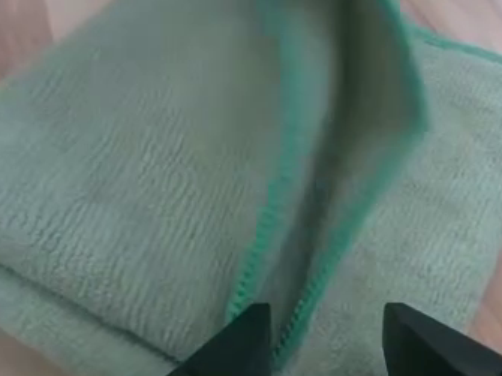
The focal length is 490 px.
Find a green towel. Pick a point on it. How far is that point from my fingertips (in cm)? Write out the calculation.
Where the fingertips would meet: at (328, 318), depth ≈ 10.9 cm
Green towel: at (255, 146), depth ≈ 13.8 cm
Ahead = object depth - fingertip depth = 13.8 - 10.9 = 2.9 cm
Right of the fingertips ≈ -1.8 cm
Down from the fingertips ≈ -4.4 cm
Distance = √(ahead² + right² + down²) = √(2.9² + (-1.8)² + (-4.4)²) = 5.6 cm
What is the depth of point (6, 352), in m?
0.120
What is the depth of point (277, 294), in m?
0.125
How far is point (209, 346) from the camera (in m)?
0.080
